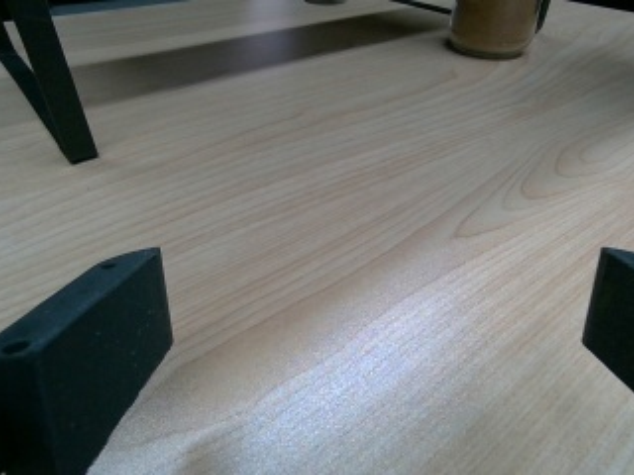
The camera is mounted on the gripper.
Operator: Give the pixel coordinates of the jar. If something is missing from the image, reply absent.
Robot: (492, 26)
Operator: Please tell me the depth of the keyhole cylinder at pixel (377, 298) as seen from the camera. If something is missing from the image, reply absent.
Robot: absent
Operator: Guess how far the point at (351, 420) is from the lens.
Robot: Approximately 15.0 cm.
